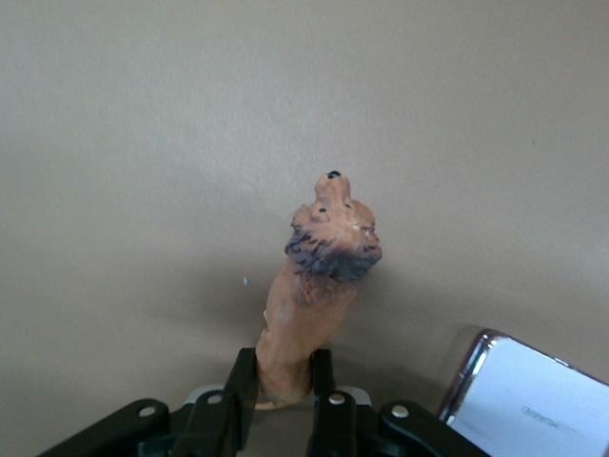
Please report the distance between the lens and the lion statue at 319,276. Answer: About 4.9 in.
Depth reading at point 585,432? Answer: About 7.2 in.
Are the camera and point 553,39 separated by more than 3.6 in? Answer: Yep.
